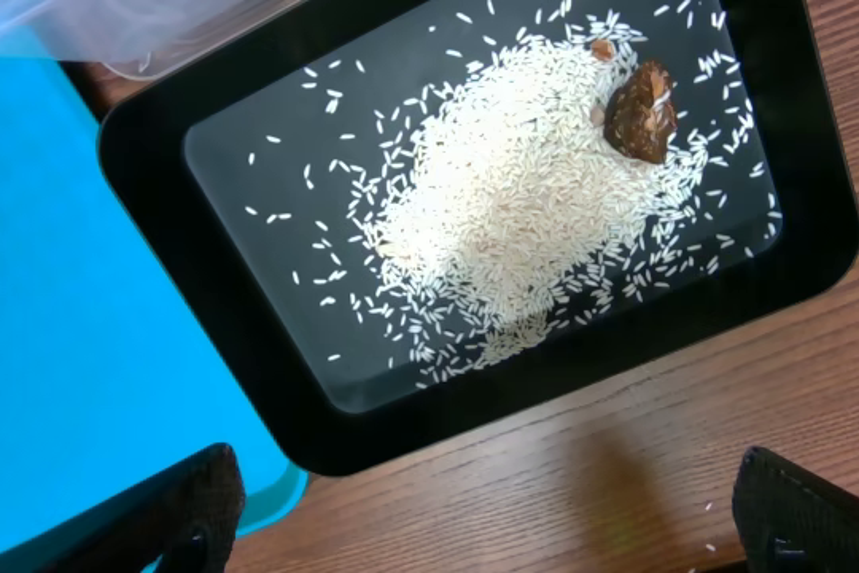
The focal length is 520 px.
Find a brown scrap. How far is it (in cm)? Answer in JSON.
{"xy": [640, 110], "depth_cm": 20.1}
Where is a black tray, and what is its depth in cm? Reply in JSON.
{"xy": [156, 152], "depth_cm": 22.6}
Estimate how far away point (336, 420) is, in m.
0.275
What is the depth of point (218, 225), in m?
0.249
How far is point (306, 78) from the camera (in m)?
0.229
